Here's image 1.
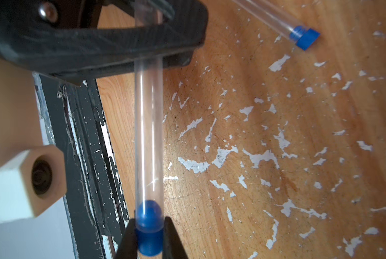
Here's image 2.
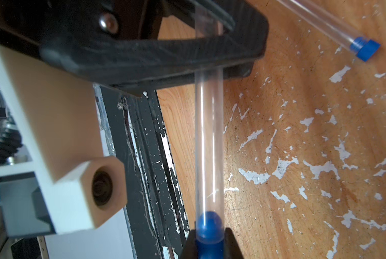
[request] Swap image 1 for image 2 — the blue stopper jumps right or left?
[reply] right
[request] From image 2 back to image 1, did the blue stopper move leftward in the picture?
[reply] yes
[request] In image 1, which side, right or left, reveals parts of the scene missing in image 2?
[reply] right
